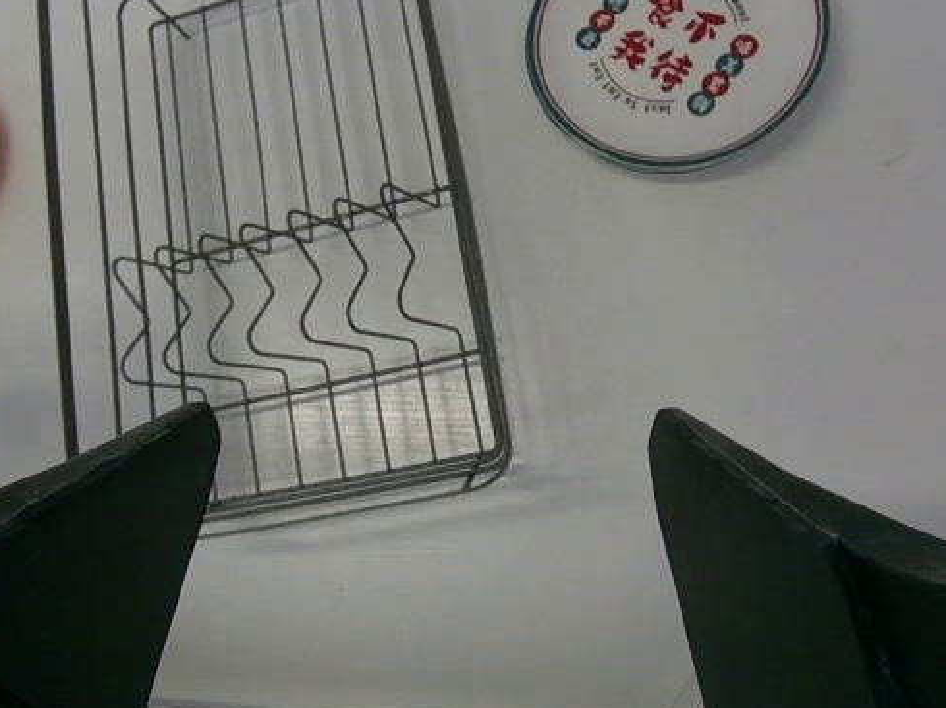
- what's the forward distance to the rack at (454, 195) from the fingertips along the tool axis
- roughly 31.0 cm
